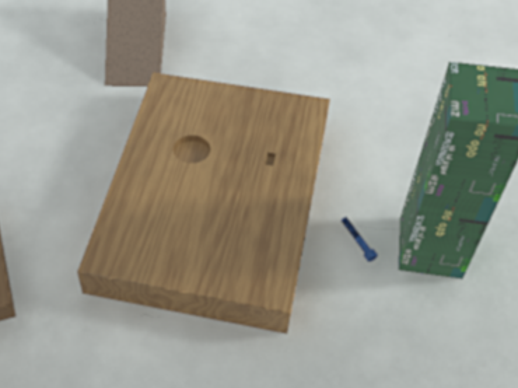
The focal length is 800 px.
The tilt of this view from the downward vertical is 39°.
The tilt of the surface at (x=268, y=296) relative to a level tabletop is 0°.
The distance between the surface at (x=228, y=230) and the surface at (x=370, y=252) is 9 centimetres.
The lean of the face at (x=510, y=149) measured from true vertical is 0°.
